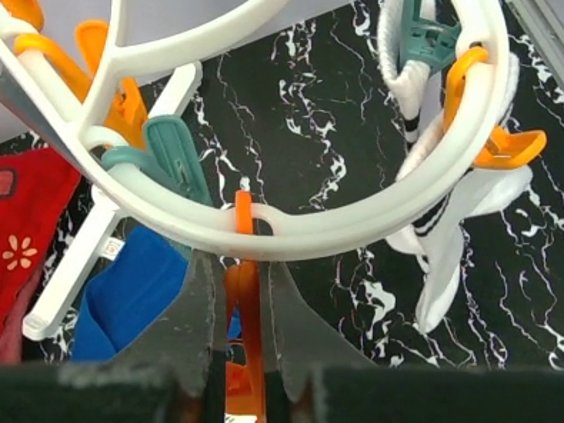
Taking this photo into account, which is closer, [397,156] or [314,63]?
[397,156]

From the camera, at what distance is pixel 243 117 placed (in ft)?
2.171

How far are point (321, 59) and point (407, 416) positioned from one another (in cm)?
66.5

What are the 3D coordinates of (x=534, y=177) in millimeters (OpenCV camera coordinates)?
(254, -34, 573)

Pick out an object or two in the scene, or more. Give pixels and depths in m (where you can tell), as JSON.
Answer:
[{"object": "teal peg", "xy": [416, 23]}, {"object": "thin orange peg", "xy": [250, 333]}, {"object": "soft blue cloth", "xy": [127, 290], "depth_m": 0.607}, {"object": "white plastic round hanger", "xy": [341, 223]}]

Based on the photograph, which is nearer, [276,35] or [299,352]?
[299,352]

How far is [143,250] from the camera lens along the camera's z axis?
621mm

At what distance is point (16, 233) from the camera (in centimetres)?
60.8

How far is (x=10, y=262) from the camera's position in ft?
1.989

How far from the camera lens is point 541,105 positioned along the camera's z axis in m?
0.598

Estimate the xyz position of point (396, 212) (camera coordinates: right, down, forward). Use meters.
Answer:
(0.026, 0.000, 0.127)

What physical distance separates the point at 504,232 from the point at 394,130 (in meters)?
0.156

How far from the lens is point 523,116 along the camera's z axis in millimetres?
597

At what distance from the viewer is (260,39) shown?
0.696m

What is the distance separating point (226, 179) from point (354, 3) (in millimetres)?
272

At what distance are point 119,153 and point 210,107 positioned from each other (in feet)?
1.819

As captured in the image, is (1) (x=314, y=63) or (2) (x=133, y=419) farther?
(1) (x=314, y=63)

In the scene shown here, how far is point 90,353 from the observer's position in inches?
23.08
